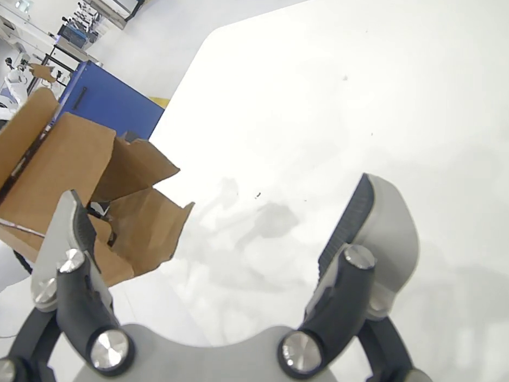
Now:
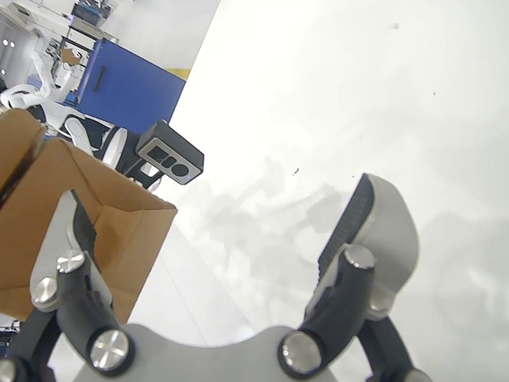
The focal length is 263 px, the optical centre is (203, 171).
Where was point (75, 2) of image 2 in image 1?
[63, 23]
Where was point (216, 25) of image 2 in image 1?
[196, 61]
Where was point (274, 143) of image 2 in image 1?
[239, 168]
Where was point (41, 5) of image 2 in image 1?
[27, 22]
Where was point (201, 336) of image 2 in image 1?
hidden
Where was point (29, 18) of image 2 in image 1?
[13, 32]
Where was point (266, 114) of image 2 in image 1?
[234, 143]
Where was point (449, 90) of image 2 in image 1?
[382, 131]
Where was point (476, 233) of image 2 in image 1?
hidden
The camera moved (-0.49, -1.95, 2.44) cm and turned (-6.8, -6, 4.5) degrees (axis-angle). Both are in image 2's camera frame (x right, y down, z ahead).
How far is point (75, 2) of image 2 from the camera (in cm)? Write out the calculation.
Match in image 1: (63, 23)
Lens distortion: too large to triangulate
Depth ≈ 507.6 cm
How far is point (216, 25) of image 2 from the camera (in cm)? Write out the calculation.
Match in image 1: (196, 61)
Lens distortion: small
Corrected for the turn = (196, 61) rotated by (6.8, 6, -4.5) degrees = (214, 22)
Shift in y = 22 − 25 = -3 px, too small to triangulate
Depth ≈ 67.4 cm
